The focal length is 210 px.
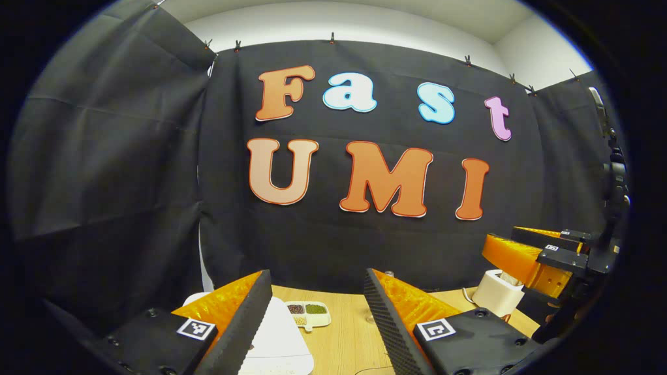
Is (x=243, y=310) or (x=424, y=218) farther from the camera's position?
(x=424, y=218)

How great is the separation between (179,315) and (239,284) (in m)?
0.05

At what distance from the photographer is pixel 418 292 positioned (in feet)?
0.34

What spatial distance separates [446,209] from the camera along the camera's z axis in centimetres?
77.4

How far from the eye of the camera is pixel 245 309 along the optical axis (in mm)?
85

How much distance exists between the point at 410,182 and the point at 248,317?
31.33 inches

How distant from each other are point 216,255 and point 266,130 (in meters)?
0.77

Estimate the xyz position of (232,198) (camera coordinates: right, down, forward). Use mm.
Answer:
(-480, 60, 910)

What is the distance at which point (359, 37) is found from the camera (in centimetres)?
86.2

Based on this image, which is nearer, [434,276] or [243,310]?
[243,310]

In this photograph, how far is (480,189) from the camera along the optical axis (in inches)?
29.69

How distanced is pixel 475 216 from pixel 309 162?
0.78m

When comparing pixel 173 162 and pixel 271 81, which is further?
pixel 271 81

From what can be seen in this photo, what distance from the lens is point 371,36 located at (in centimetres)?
86.4

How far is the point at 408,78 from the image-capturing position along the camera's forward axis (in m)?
0.80

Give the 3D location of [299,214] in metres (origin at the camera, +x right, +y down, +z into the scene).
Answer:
(-0.143, 0.128, 0.858)

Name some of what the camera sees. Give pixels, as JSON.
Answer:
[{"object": "rice cooker", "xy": [275, 350]}]

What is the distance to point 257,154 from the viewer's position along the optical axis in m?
0.87
